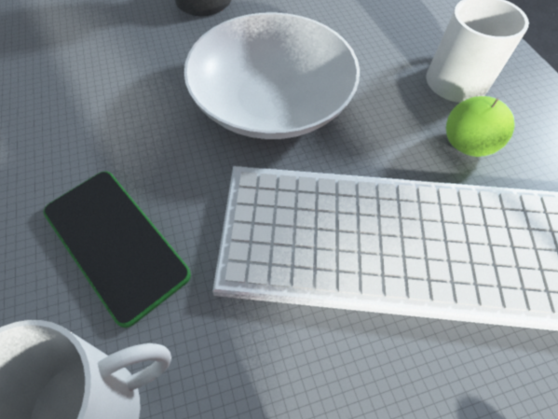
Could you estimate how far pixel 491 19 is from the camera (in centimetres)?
45.7

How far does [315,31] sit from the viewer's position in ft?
1.576

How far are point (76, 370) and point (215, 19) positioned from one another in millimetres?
454

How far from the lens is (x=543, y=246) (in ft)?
1.229

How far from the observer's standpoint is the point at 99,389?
0.757 feet

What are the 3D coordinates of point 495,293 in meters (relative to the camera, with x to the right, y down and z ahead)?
(0.176, 0.068, 0.351)

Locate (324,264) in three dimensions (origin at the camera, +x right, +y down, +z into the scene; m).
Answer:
(0.039, 0.047, 0.357)

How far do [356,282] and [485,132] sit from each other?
0.636 ft

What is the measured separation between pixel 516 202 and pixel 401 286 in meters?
0.145

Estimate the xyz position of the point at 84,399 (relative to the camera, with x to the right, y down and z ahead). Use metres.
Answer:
(-0.102, 0.100, 0.215)

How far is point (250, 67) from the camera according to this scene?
49.3cm

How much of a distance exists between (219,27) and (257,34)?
0.050 m

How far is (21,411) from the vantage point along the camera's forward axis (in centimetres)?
28.8

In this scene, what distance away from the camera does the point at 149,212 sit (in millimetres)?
394

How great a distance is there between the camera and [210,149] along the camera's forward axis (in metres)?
0.434

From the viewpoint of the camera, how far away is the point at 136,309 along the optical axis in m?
0.339

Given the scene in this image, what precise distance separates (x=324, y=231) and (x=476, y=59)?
0.246m
